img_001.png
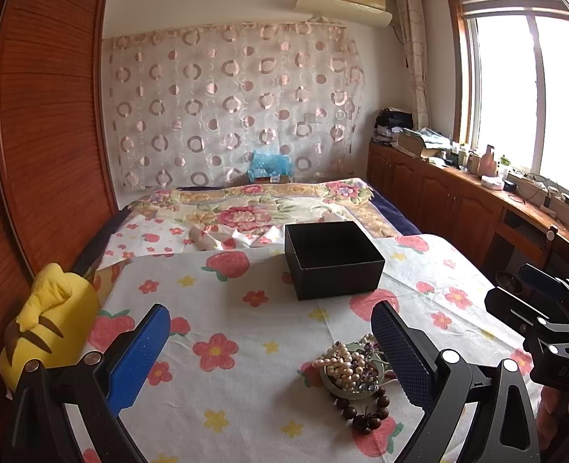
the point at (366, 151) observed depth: 2.27 m.
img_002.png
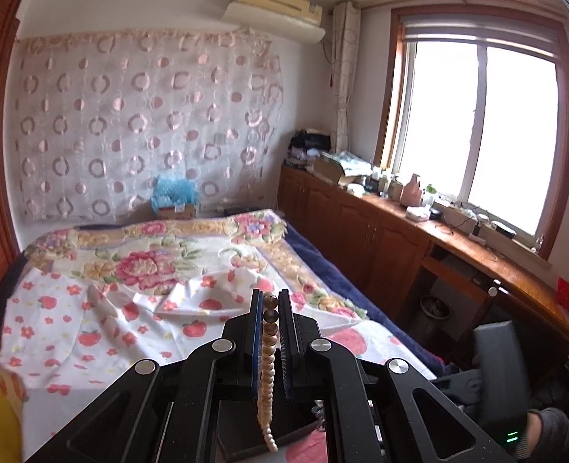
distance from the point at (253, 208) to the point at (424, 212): 1.46 m.
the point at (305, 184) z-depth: 2.05 m.
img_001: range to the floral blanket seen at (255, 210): 1.28 m.
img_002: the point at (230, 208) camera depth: 2.12 m.
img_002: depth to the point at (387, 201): 1.62 m.
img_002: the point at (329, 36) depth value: 1.81 m.
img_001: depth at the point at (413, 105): 1.85 m.
